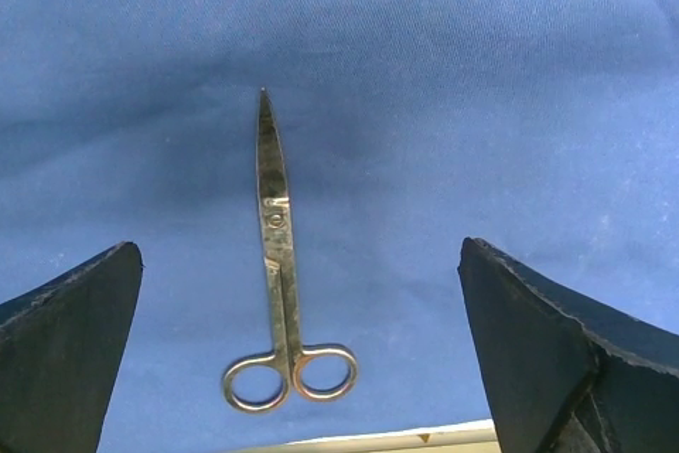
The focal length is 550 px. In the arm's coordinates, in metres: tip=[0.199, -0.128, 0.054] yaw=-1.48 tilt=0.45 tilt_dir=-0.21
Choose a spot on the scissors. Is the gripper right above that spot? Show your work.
Scissors: at (289, 357)
Spot straight below the gripper: (289, 186)
Error right in the picture ≈ -0.002 m
Error up in the picture ≈ -0.073 m
Picture right, in the arm's axes = (cos(yaw), sin(yaw)) = (cos(-1.48), sin(-1.48)) = (0.091, -0.996)
Picture up, in the arm's axes = (-sin(yaw), cos(yaw)) = (0.996, 0.091)
Move = error right × picture right + error up × picture up = -0.002 × (0.091, -0.996) + (-0.073) × (0.996, 0.091) = (-0.073, -0.005) m
Goal = tip + move = (0.199, -0.128) + (-0.073, -0.005) = (0.126, -0.133) m
Length of the move = √((-0.073)² + (-0.005)²) = 0.073 m
Lined up (within 0.02 m)? 0.073 ≥ 0.02, so no
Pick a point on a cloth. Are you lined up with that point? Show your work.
Cloth: at (502, 19)
Spot straight below the gripper: (289, 186)
Error right in the picture ≈ 0.062 m
Error up in the picture ≈ 0.056 m
Picture right, in the arm's axes = (cos(yaw), sin(yaw)) = (cos(-1.48), sin(-1.48)) = (0.091, -0.996)
Picture up, in the arm's axes = (-sin(yaw), cos(yaw)) = (0.996, 0.091)
Move = error right × picture right + error up × picture up = 0.062 × (0.091, -0.996) + 0.056 × (0.996, 0.091) = (0.061, -0.057) m
Goal = tip + move = (0.199, -0.128) + (0.061, -0.057) = (0.260, -0.185) m
Length of the move = √(0.061² + (-0.057)²) = 0.083 m
Lined up (within 0.02 m)? 0.083 ≥ 0.02, so no
